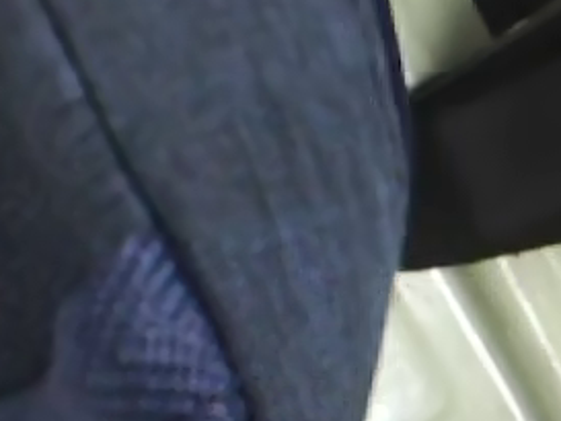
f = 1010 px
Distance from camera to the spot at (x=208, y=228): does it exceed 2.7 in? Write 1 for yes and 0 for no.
1

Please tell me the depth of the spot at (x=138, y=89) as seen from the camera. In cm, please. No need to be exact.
10 cm

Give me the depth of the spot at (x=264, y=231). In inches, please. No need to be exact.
4 in

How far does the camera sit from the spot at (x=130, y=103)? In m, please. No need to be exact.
0.10 m

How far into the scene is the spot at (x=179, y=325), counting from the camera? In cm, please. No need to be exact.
10 cm

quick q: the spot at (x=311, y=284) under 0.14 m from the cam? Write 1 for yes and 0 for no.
1

